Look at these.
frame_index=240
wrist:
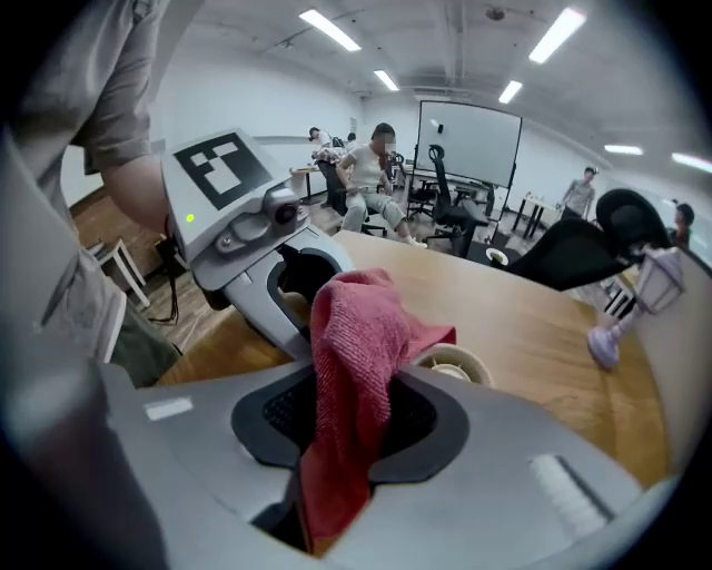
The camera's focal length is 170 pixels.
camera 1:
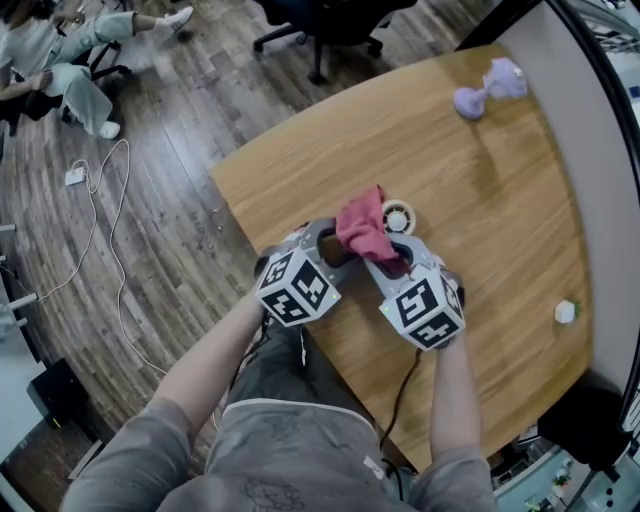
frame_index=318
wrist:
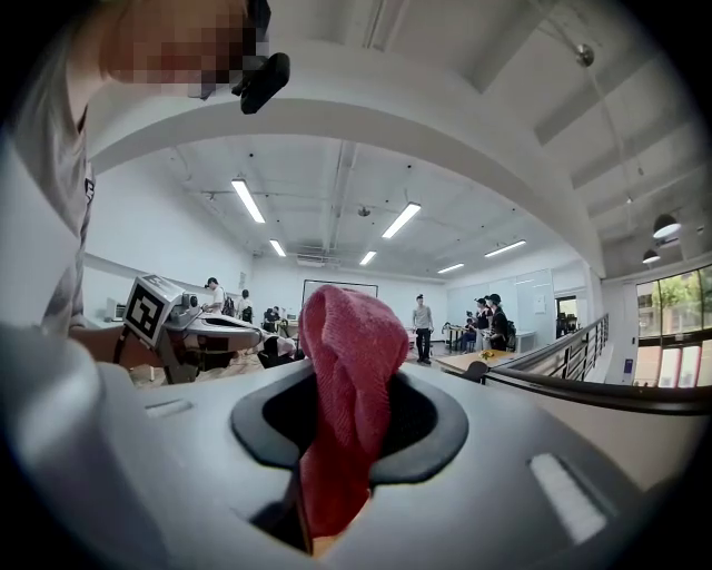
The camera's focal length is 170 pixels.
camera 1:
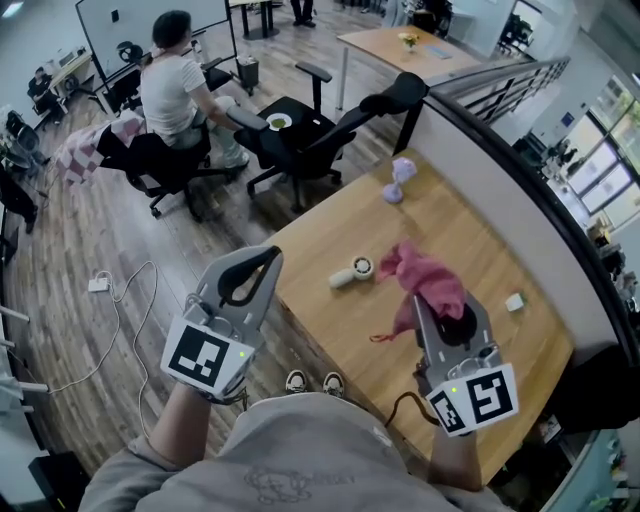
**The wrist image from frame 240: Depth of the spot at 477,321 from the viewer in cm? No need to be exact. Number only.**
18

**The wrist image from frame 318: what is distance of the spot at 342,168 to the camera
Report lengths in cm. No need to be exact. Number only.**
248

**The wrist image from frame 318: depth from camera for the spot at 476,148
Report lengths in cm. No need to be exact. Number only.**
69

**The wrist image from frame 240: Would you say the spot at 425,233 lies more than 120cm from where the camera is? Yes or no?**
yes

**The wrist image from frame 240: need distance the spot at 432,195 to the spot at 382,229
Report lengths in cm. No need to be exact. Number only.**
118

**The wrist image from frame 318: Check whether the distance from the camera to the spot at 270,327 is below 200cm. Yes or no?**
no

